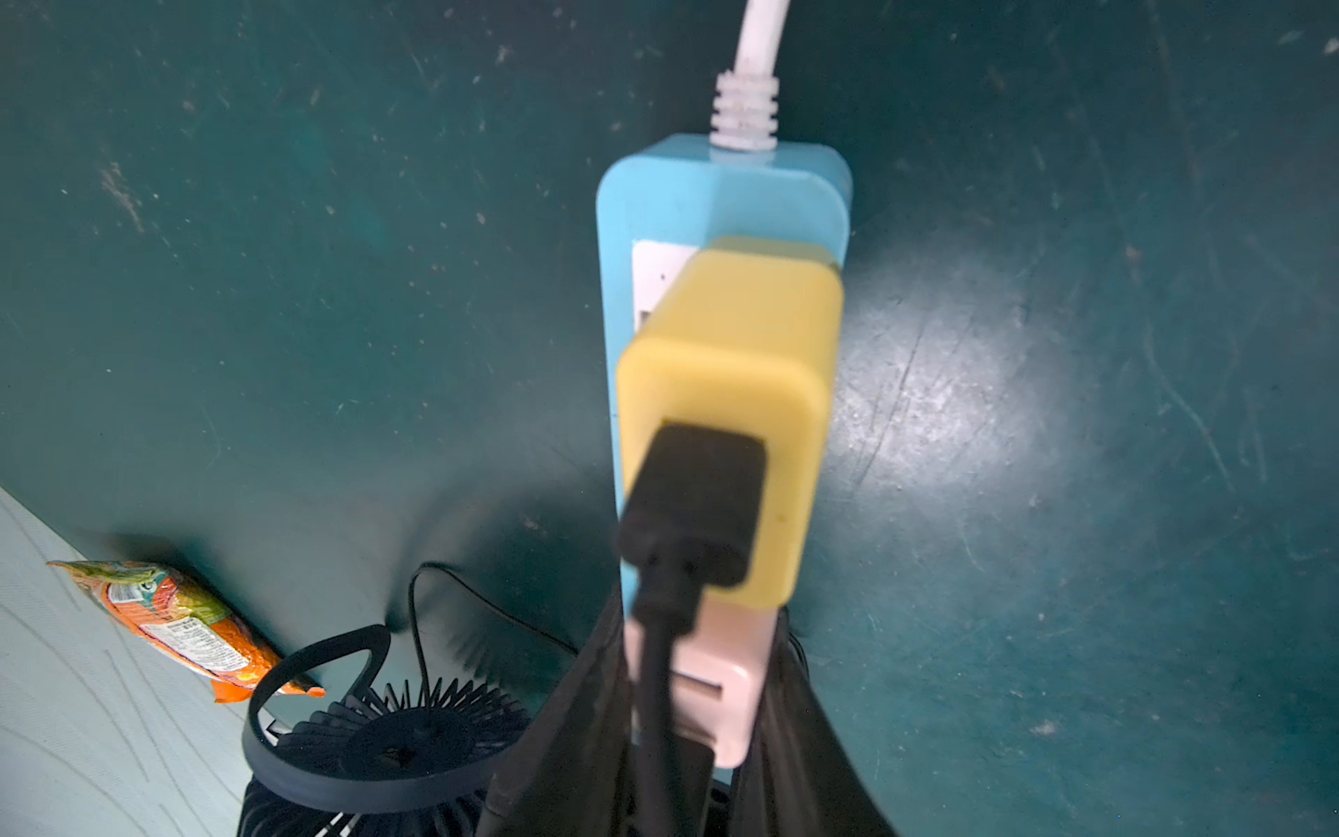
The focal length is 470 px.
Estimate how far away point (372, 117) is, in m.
0.13
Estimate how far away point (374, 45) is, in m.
0.12
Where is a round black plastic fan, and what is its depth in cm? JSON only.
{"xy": [379, 736], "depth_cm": 24.1}
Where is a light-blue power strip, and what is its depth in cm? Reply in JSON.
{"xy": [685, 193], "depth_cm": 8.7}
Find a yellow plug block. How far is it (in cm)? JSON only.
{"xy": [727, 361], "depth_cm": 6.0}
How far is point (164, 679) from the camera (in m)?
0.45
